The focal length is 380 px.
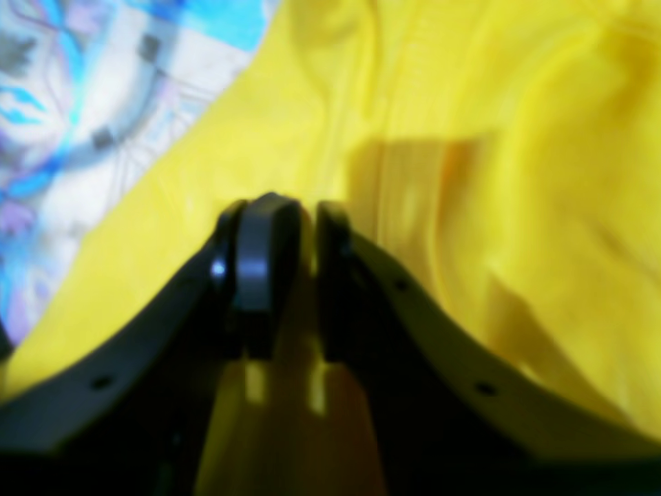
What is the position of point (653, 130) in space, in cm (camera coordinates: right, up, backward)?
(9.4, 3.4, -12.0)

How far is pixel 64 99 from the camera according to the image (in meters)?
0.112

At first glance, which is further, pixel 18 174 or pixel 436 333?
pixel 18 174

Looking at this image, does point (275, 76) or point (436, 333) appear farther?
point (275, 76)

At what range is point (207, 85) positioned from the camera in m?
0.113

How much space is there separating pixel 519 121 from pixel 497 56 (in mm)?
20

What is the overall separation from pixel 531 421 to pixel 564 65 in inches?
4.29

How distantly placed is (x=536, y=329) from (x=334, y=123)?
0.088 m

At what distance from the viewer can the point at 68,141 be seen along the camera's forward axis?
0.114 metres

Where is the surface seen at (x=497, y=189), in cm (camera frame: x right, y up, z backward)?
(5.2, 1.8, -12.4)

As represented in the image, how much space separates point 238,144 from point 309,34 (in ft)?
0.128

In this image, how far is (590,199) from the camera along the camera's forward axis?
0.416 ft

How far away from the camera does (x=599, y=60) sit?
117 millimetres

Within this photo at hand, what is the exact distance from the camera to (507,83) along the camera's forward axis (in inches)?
4.68

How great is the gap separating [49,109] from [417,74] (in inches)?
4.64

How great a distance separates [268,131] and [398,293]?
2.75 inches

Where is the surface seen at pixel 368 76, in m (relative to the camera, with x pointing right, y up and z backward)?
(0.011, 0.053, -0.119)

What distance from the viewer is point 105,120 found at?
113mm

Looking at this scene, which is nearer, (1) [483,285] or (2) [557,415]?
(2) [557,415]

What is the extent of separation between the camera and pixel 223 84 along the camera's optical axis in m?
0.113

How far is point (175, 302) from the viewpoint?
0.249 ft
